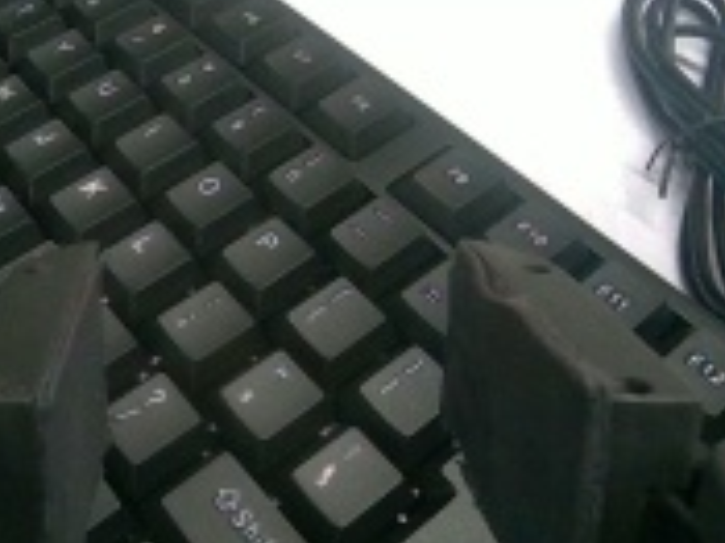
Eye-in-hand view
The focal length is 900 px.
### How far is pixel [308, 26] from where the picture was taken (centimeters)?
Estimated at 21.6 cm.

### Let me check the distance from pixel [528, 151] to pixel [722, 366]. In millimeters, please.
79 mm or so.

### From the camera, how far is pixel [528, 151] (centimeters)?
Maybe 22.7 cm.

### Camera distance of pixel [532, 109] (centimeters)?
I'd say 23.6 cm.

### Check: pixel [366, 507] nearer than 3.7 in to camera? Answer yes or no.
no

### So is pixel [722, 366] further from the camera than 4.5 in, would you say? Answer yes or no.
yes

